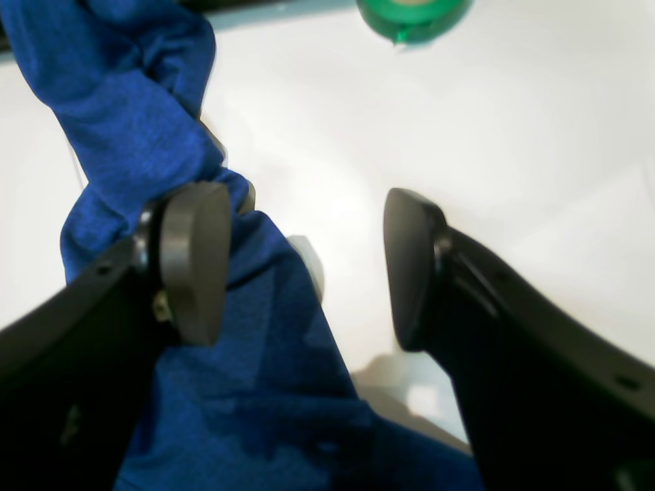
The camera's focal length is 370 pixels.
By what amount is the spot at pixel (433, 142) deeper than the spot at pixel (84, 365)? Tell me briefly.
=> Something like 0.114 meters.
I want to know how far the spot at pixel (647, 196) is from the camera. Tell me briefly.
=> Looks like 0.163 meters.
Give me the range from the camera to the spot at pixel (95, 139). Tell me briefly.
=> Estimated at 0.174 meters.
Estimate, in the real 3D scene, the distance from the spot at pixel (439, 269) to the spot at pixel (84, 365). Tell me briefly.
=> They're about 0.073 meters apart.
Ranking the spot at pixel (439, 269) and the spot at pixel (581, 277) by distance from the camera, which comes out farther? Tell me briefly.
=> That's the spot at pixel (581, 277).
